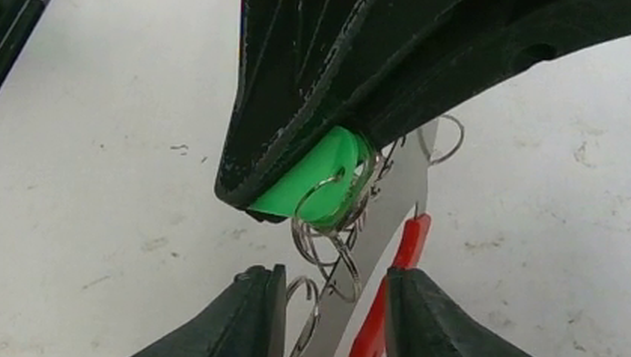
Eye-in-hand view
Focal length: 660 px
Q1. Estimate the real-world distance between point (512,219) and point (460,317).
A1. Looks like 20.7cm.

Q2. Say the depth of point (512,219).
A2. That's 30.3cm.

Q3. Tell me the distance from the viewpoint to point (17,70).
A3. Maybe 38.3cm.

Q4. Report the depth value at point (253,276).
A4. Maybe 13.3cm.

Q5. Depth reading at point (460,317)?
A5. 10.8cm from the camera.

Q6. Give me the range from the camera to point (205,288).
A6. Its depth is about 27.8cm.

